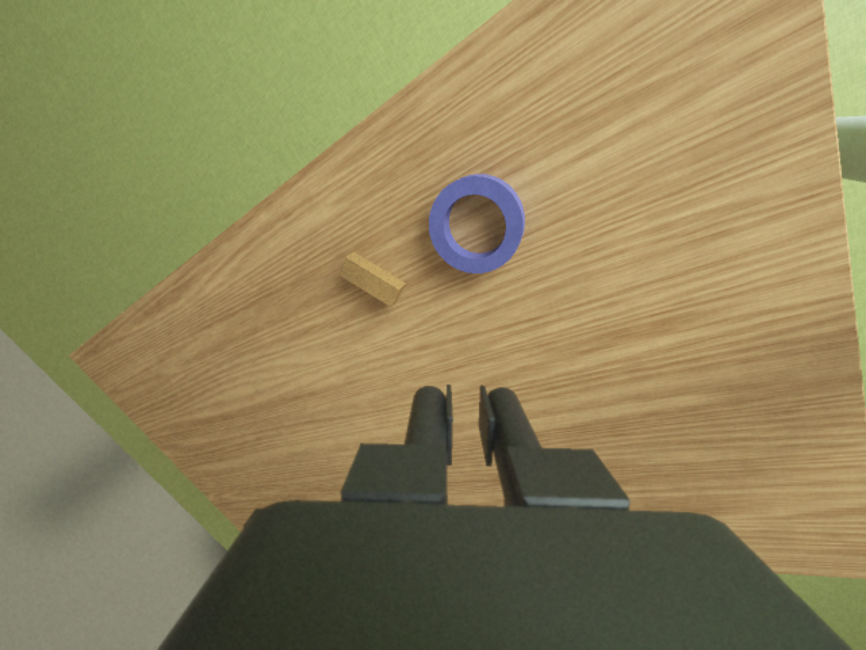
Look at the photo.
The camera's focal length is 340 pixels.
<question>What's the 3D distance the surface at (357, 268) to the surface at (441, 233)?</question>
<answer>14 cm.</answer>
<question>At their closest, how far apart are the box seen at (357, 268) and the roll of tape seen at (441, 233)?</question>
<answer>8 cm.</answer>
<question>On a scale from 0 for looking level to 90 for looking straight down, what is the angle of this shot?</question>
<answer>55 degrees.</answer>
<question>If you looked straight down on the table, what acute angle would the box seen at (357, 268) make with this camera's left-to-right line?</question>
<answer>26 degrees.</answer>
